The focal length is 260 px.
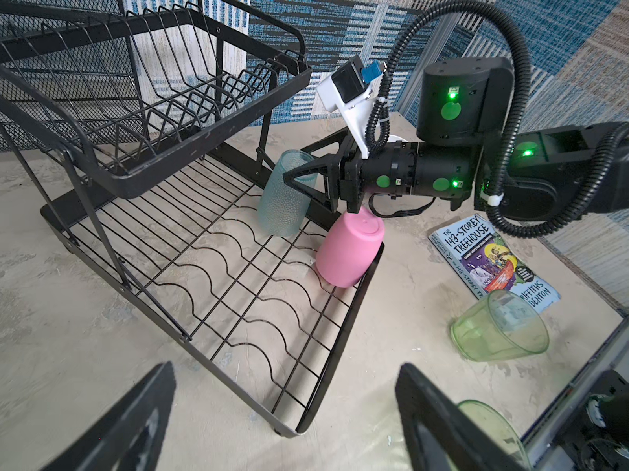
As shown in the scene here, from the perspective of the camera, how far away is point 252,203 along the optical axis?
1.540ft

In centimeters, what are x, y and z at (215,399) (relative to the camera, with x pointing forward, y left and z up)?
(30.4, 11.8, -18.1)

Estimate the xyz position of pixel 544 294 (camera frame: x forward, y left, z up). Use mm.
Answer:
(523, -406, -97)

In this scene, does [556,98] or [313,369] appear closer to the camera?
[313,369]

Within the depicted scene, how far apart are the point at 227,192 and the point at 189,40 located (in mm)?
286

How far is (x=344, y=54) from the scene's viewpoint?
658 mm

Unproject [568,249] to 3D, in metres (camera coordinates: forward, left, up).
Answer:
(0.686, -0.585, -0.029)

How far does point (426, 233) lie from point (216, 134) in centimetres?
48.6

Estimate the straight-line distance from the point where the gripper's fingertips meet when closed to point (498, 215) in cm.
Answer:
25.8

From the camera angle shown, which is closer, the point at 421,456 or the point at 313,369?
the point at 421,456

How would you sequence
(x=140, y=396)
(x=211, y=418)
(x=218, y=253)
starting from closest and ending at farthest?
(x=140, y=396) → (x=211, y=418) → (x=218, y=253)

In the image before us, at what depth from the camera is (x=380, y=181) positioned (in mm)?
312

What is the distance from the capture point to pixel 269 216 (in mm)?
412

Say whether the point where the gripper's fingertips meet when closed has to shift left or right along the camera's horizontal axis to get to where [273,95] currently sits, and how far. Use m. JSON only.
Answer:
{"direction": "left", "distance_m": 0.030}

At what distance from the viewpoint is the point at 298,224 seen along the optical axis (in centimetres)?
42.3

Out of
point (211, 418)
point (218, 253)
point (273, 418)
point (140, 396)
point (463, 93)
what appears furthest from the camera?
point (218, 253)

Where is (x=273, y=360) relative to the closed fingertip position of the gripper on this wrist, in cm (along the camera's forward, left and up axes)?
(24.6, 4.5, -10.3)

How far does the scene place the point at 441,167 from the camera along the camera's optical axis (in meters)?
0.29

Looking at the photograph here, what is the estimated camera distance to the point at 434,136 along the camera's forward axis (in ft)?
0.89

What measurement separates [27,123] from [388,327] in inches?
18.07

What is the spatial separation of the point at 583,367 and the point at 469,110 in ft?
1.63

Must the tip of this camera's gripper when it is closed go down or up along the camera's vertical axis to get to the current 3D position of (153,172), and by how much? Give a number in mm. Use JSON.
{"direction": "up", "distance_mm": 86}

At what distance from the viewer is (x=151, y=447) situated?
0.255 feet

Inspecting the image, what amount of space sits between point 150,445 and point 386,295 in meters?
0.42

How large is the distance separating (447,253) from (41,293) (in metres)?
0.65

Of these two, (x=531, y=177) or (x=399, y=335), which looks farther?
(x=399, y=335)

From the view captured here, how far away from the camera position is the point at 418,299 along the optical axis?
0.47 meters
